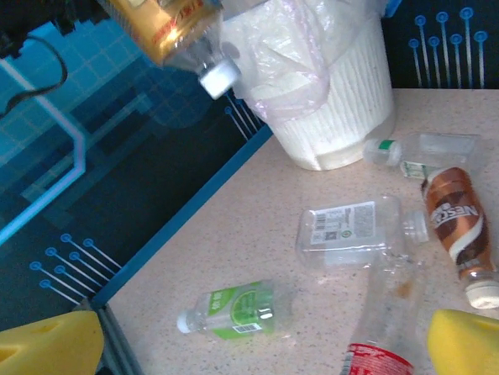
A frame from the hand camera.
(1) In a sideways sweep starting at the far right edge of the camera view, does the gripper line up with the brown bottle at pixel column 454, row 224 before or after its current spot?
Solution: before
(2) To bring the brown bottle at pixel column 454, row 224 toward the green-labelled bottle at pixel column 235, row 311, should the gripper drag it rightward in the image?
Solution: no
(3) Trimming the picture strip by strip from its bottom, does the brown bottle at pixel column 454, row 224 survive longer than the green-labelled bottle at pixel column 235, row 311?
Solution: yes
